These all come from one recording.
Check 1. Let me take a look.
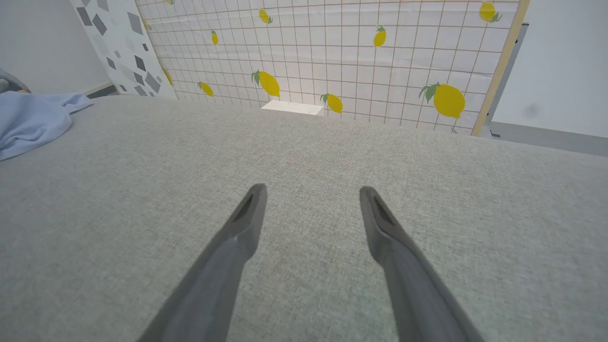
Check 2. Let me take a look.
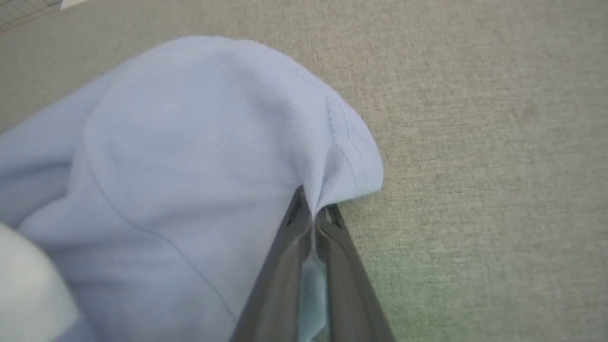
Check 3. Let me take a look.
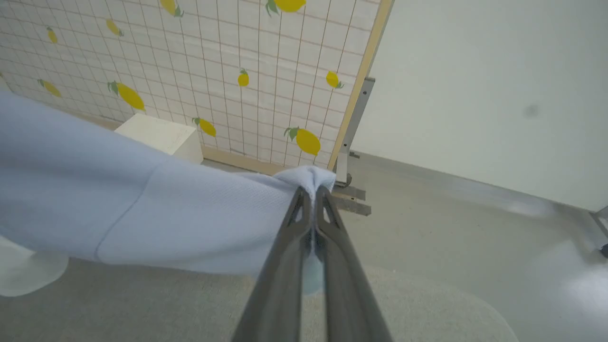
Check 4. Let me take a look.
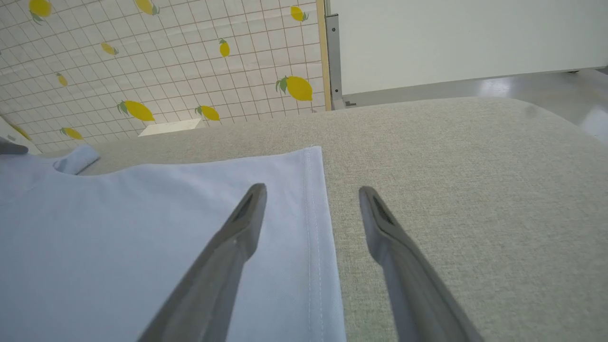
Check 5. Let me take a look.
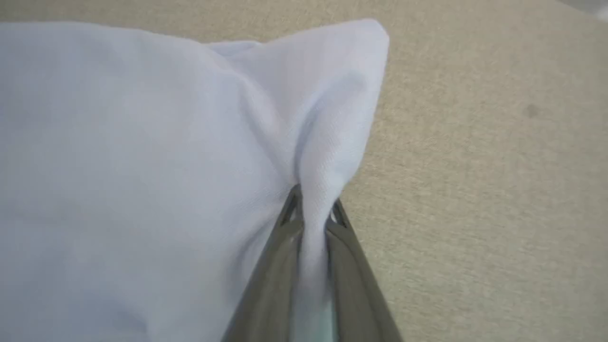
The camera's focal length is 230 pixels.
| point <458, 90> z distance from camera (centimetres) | 18.0 |
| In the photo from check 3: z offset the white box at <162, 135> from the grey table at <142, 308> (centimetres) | 49.8 |
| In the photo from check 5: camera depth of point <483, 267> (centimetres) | 14.6 |
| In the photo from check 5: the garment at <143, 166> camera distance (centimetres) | 13.8 |
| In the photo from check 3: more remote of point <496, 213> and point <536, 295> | point <496, 213> |
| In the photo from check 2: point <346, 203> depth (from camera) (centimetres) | 10.6 |
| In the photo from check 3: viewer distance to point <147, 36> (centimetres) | 59.3 |
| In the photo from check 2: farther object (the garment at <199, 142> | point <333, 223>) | garment at <199, 142> |
